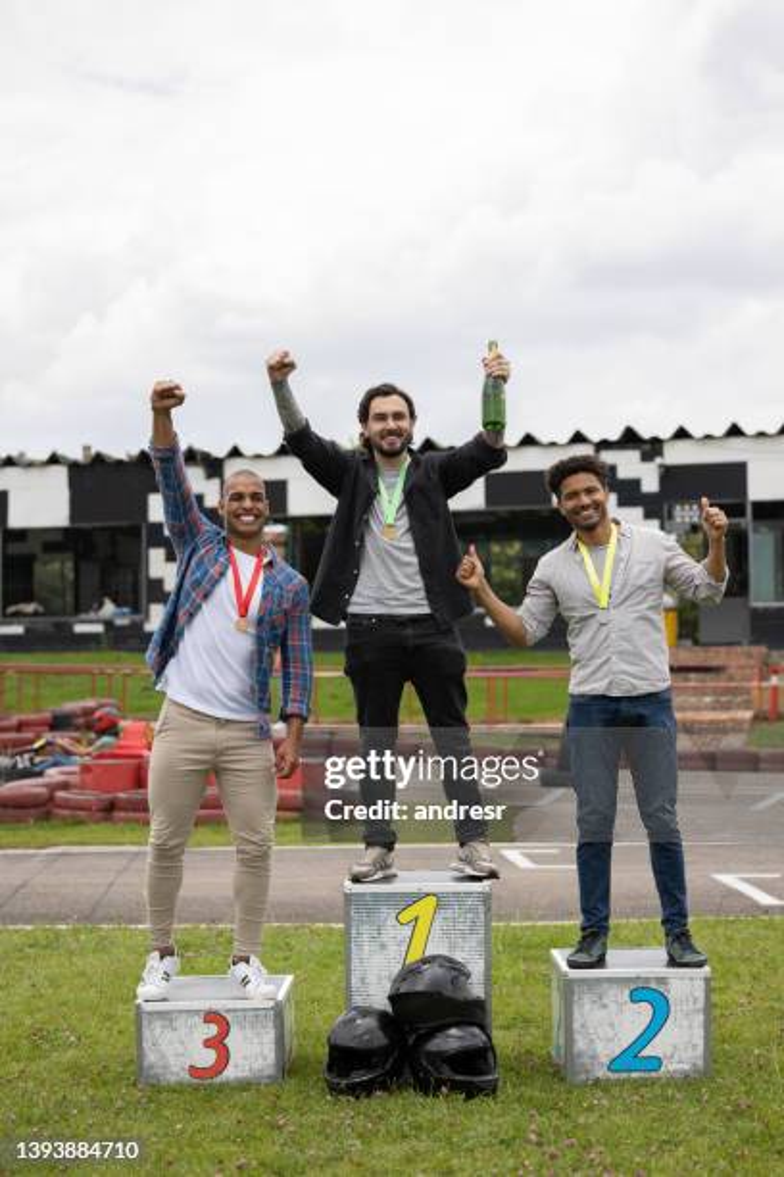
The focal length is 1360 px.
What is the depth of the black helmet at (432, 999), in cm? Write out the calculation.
Opposite edges: (388, 1001), (485, 1001)
True span ≈ 36.1 cm
Span in pixels = 485 - 388 = 97 px
Distance from the camera = focal length × true span / span in pixels = 1360 × 36.1 / 97 = 506.1 cm
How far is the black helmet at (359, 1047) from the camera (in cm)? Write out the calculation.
Opposite edges: (364, 1007), (363, 1096)
True span ≈ 32.7 cm
Span in pixels = √((364 - 363)² + (1096 - 1007)²) = 89 px
Distance from the camera = focal length × true span / span in pixels = 1360 × 32.7 / 89 = 499.7 cm
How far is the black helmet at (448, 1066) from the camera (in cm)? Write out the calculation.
Opposite edges: (408, 1060), (497, 1060)
True span ≈ 32.3 cm
Span in pixels = 497 - 408 = 89 px
Distance from the camera = focal length × true span / span in pixels = 1360 × 32.3 / 89 = 493.6 cm
